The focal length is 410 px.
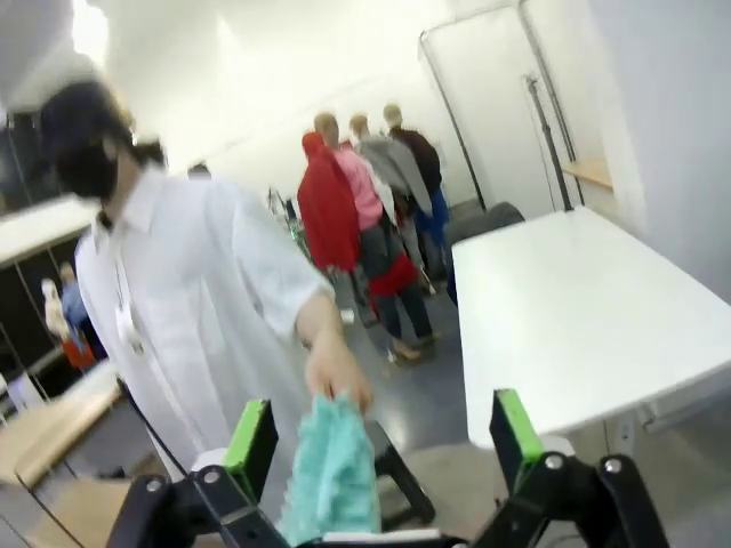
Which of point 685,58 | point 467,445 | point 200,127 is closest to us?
point 685,58

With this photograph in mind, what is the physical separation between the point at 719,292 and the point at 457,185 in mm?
3144

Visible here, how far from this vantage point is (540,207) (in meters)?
3.473

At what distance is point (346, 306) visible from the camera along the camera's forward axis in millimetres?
3992

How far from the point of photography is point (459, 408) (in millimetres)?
1924

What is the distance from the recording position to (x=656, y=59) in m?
0.926

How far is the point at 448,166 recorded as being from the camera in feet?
13.192

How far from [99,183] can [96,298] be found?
0.240 meters

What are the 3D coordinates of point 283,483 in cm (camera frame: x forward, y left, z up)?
(77.2, 17.0, -41.1)

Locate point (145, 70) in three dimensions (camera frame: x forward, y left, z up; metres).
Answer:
(4.628, 3.082, 2.999)

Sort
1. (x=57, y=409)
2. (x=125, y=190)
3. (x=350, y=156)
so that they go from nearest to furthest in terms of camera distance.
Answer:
(x=57, y=409) < (x=125, y=190) < (x=350, y=156)

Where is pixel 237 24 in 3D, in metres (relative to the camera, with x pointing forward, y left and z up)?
(4.282, 1.623, 3.273)

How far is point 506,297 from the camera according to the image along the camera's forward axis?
1048 millimetres

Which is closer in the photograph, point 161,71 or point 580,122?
point 580,122

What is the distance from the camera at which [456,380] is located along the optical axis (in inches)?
84.94

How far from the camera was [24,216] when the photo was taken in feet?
17.178

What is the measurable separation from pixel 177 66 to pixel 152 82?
1.539ft

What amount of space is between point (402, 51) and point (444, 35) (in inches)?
51.24

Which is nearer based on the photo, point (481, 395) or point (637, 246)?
point (481, 395)

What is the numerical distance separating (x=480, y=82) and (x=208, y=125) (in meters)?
3.525

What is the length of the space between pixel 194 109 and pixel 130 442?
13.645ft

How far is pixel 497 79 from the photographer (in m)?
3.125

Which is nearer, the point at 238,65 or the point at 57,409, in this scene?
the point at 57,409
